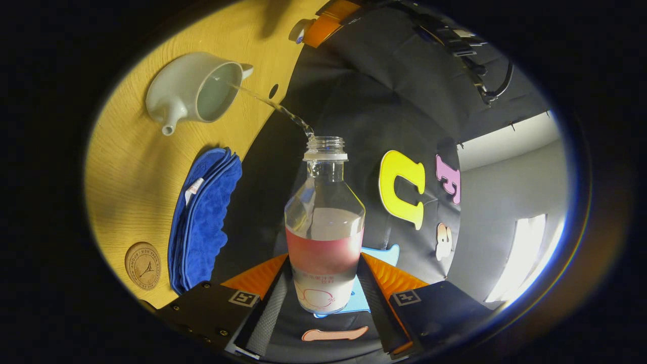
- Give the depth of the spot at pixel <404, 130> relative to the camera.
- 28.0 inches
- Which is farther away in this picture, the spot at pixel <360, 270> or the bottle near <324, 222>?
- the spot at pixel <360, 270>
- is the spot at pixel <245, 287> nearer to camera compared to the spot at pixel <231, 175>
- yes
- Give me the range from the camera to the spot at pixel <389, 241>.
- 21.5 inches
